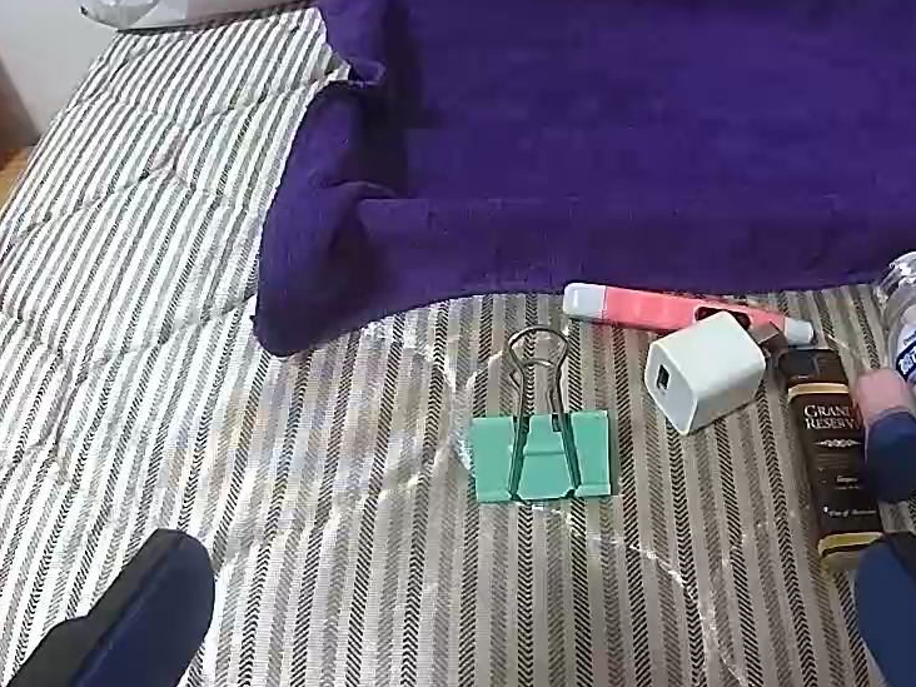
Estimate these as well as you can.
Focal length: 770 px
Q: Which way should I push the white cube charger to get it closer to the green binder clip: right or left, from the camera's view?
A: left
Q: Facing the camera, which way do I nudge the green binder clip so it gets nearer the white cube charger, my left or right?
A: left
